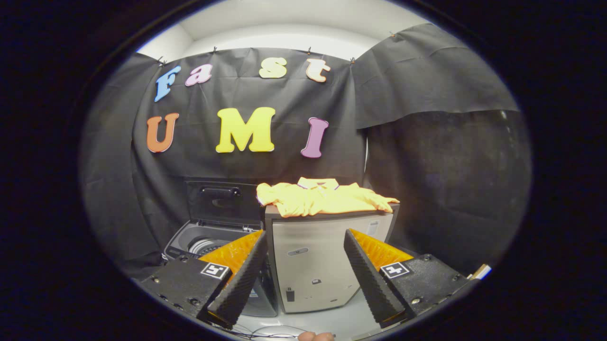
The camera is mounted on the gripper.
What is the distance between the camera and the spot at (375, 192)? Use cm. 87.0
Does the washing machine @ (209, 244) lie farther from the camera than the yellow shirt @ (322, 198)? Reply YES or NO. YES
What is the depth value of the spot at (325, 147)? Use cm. 93.5
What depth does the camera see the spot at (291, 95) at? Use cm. 83.8
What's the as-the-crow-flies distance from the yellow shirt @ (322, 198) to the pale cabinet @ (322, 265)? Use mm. 233
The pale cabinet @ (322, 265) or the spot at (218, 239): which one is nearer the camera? pale cabinet @ (322, 265)
